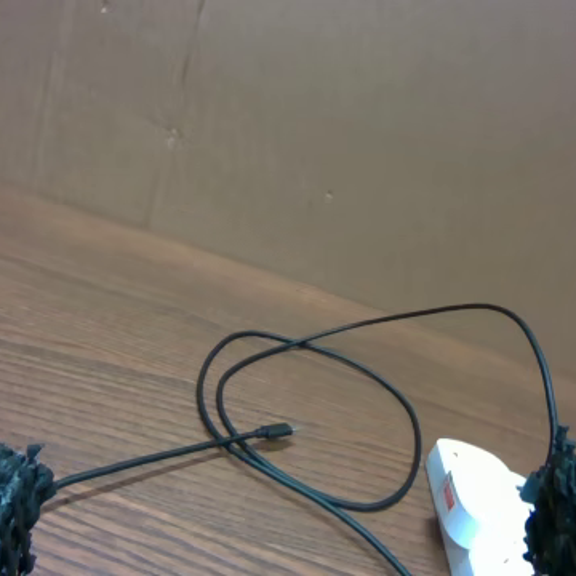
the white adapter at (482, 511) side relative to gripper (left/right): Right.
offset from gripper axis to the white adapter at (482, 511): Right by 4.4in, down by 7.1in.
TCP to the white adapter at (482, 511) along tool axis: 6.1in.
